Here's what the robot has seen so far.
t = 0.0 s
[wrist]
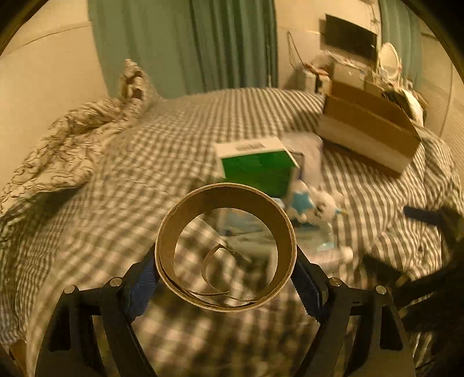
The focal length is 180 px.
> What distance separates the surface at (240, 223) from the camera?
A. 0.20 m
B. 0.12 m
A.
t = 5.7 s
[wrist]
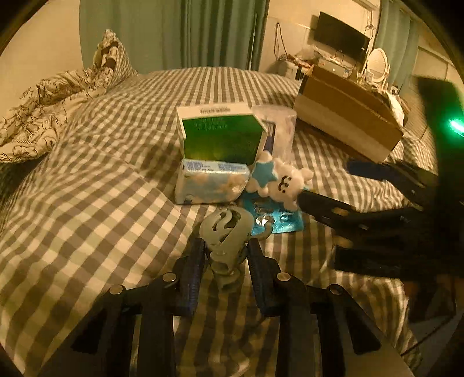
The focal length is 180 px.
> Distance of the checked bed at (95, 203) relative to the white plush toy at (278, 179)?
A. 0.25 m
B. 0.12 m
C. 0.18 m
C.
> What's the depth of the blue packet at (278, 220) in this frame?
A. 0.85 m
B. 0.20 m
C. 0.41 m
B.
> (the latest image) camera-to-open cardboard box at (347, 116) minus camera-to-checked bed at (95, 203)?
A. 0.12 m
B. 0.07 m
A.
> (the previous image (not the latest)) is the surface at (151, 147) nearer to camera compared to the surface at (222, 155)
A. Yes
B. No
B.
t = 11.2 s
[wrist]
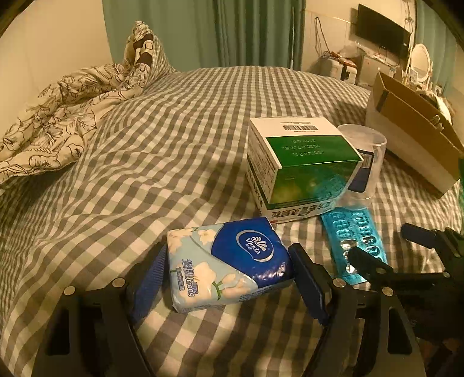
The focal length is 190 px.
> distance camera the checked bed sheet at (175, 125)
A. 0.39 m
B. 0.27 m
B.
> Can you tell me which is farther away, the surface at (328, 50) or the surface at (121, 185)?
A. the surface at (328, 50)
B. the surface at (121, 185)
A.
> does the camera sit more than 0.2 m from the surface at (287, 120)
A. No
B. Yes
A.
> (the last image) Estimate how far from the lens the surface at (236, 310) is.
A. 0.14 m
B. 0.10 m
B.
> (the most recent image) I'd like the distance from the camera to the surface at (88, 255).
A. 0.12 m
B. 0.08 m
B.
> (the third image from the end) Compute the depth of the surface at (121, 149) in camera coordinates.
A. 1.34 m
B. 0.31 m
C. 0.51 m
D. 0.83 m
B.
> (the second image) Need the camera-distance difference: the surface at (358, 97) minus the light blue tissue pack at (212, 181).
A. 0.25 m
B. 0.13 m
B.
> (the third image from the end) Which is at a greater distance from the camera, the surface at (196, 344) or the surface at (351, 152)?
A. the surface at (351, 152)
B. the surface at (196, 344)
A.
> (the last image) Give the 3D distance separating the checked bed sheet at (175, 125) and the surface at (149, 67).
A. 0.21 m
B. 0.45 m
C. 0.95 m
A.
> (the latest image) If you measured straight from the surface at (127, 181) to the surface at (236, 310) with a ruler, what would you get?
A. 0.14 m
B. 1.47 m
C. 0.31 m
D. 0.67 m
A.
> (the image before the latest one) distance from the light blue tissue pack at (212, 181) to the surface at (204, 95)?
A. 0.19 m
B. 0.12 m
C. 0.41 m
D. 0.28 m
D.
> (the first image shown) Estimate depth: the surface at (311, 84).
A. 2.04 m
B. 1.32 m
B.
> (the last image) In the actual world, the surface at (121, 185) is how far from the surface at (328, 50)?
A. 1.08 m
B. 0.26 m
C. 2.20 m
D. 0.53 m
C.
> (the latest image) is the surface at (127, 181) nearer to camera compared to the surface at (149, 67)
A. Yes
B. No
A.
